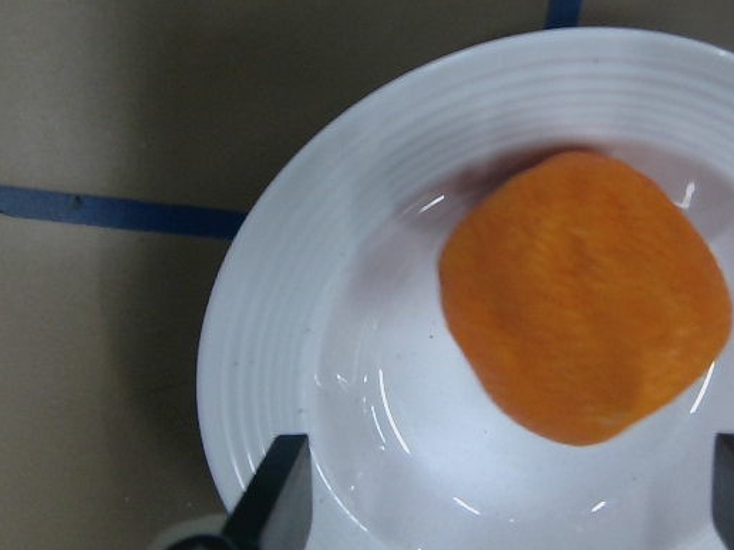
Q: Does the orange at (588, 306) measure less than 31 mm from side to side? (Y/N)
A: N
